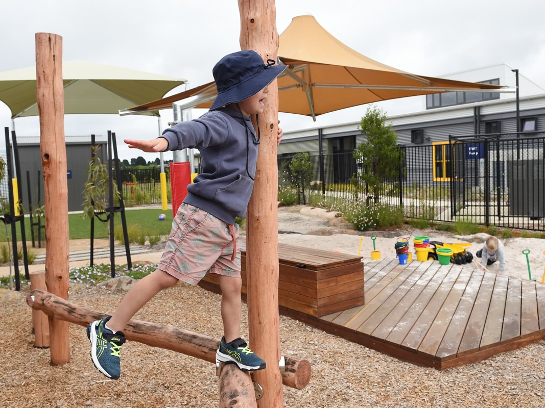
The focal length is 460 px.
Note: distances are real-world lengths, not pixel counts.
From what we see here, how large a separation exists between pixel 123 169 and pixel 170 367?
23036 mm

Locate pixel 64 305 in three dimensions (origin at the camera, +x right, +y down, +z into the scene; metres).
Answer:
(-1.51, 0.74, 3.37)

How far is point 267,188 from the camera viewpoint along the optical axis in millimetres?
2301

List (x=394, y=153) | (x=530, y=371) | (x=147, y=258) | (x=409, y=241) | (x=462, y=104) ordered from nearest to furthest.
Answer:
(x=530, y=371)
(x=147, y=258)
(x=409, y=241)
(x=394, y=153)
(x=462, y=104)

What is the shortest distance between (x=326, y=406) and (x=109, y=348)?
163 centimetres

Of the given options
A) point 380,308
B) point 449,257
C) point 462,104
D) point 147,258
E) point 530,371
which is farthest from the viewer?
point 462,104

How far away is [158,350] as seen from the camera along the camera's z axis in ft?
13.9

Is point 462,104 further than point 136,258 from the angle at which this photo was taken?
Yes

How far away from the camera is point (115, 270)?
23.9ft

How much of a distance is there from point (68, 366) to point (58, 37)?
2.77 metres

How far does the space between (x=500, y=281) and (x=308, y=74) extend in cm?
387

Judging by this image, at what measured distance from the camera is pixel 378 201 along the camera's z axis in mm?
12044

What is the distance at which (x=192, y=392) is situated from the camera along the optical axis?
3.38 metres

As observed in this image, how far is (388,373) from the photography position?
143 inches

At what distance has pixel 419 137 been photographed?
2403 centimetres

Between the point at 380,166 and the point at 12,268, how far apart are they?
27.7 ft

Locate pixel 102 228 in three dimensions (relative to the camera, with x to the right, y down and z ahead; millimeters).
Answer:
(-4877, 698, 13348)

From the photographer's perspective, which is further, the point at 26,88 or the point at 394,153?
the point at 394,153

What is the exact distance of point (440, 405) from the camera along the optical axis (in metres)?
3.13

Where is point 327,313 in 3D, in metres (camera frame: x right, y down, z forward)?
(0.55, 1.10, 4.64)

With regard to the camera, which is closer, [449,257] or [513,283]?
[513,283]

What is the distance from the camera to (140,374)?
3.73m

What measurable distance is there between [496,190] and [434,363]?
16.2 meters
